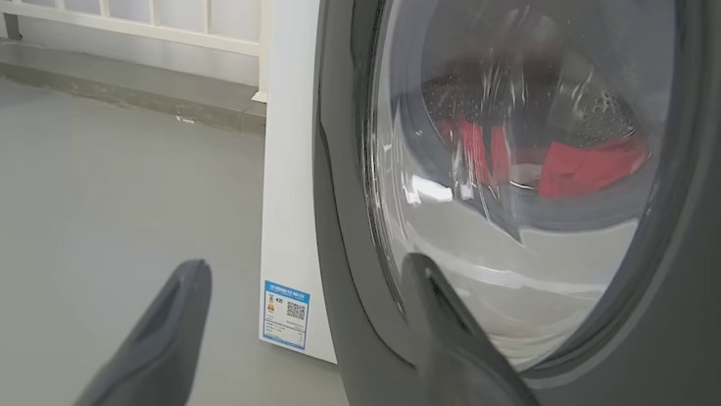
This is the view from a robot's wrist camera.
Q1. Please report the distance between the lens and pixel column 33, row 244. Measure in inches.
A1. About 32.1 in.

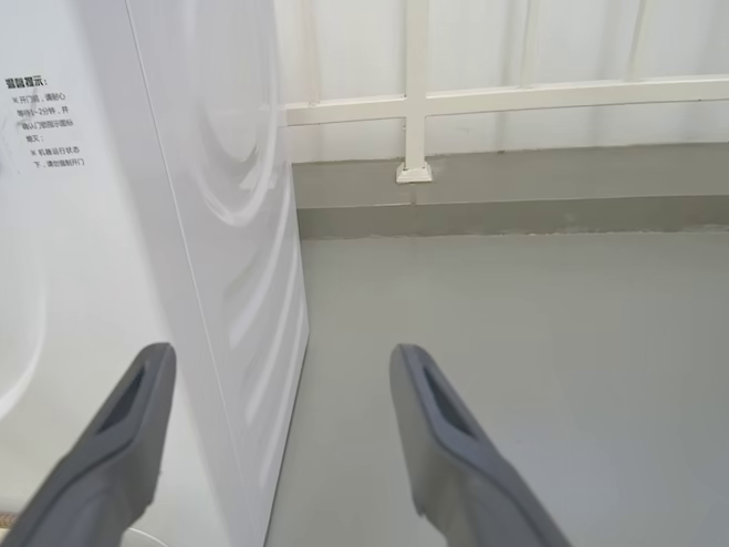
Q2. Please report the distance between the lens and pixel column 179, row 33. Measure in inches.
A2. About 12.4 in.

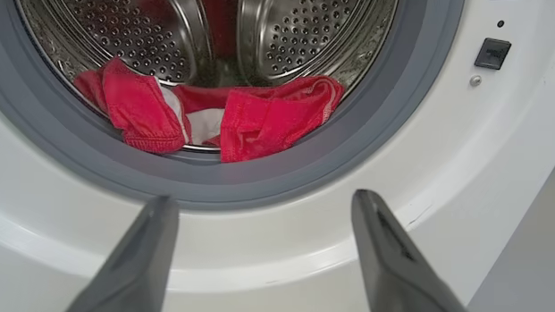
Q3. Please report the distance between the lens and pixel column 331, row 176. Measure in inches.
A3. About 13.9 in.

